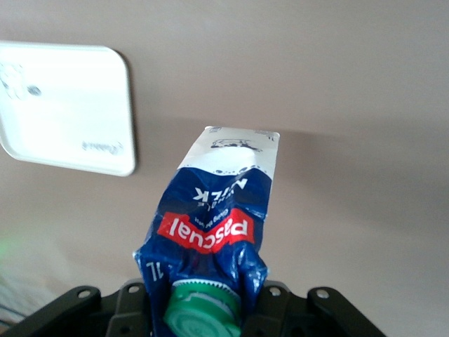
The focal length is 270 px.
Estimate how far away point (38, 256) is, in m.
0.682
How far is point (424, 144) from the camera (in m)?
0.368
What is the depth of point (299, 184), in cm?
43.6
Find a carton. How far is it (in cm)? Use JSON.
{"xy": [210, 225], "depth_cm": 14.0}
